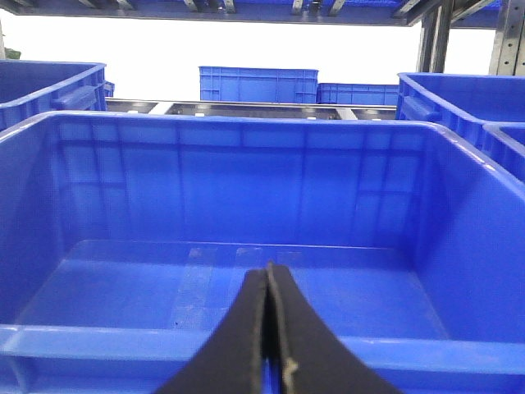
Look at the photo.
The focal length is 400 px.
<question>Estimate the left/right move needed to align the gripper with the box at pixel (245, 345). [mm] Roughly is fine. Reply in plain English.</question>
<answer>The off-center distance of the box at pixel (245, 345) from the gripper centerline is 5 mm left.</answer>
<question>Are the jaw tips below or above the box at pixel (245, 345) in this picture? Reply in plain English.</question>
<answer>In the picture, the jaw tips are above the box at pixel (245, 345).</answer>
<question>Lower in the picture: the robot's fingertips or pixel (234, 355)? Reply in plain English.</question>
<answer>Pixel (234, 355) is lower in the picture.</answer>
